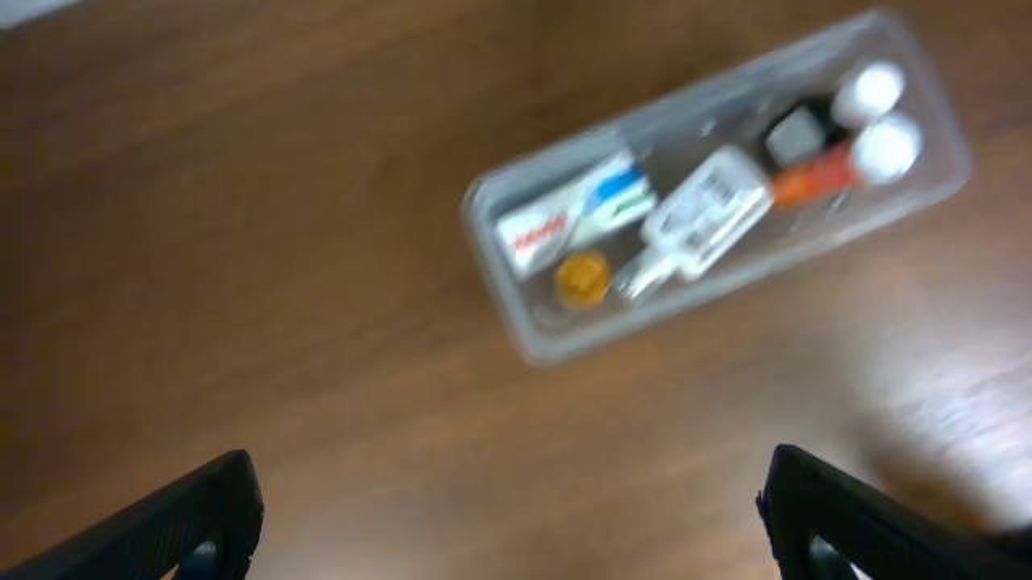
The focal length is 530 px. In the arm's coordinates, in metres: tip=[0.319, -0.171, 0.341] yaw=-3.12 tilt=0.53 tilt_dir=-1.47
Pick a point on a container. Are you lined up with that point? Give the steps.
Container: at (532, 342)
Going straight down, the gripper lands at: (534, 361)
Gap right in the image: about -0.001 m
Gap up in the image: about 0.016 m
Image right, in the arm's axes = (cos(yaw), sin(yaw)) = (cos(-3.12), sin(-3.12)) = (-1.000, -0.022)
Image up, in the arm's axes = (-sin(yaw), cos(yaw)) = (0.022, -1.000)
Move = gap right * image right + gap up * image up = -0.001 * (-1.000, -0.022) + 0.016 * (0.022, -1.000) = (0.001, -0.016) m
Target = tip + move = (0.319, -0.171) + (0.001, -0.016) = (0.320, -0.187) m
Distance to move = sqrt(0.001^2 + (-0.016)^2) = 0.016 m
Lined up (within 0.02 m)? 0.016 < 0.02, so yes
